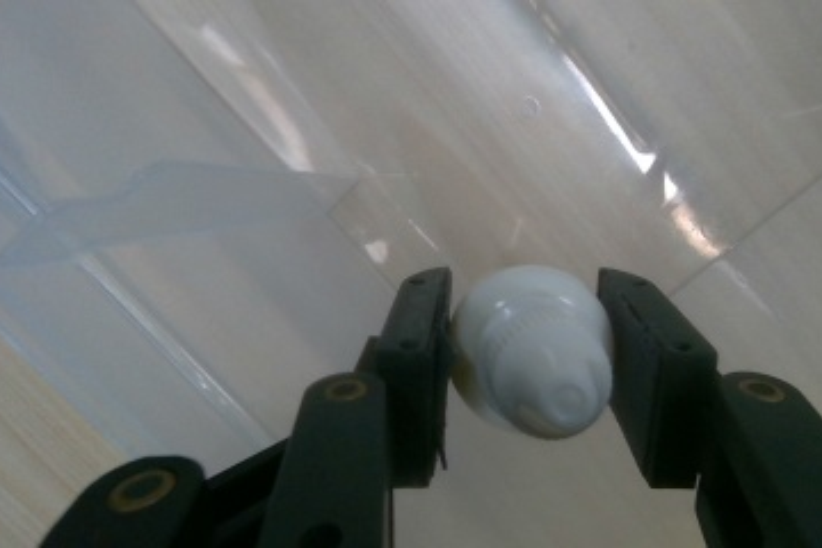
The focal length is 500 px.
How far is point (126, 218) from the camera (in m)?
0.165
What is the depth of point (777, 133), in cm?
14.8
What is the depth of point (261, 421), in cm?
17.6
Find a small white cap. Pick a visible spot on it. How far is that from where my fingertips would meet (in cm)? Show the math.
Where the fingertips would meet: at (515, 302), depth ≈ 11.2 cm
Small white cap: at (533, 348), depth ≈ 7.6 cm
Forward = object depth − fingertip depth = 7.6 − 11.2 = -3.6 cm
Right of the fingertips ≈ 0.0 cm
Down from the fingertips ≈ 0.5 cm
Total distance = √(forward² + right² + down²) = √((-3.6)² + 0.0² + 0.5²) = 3.6 cm
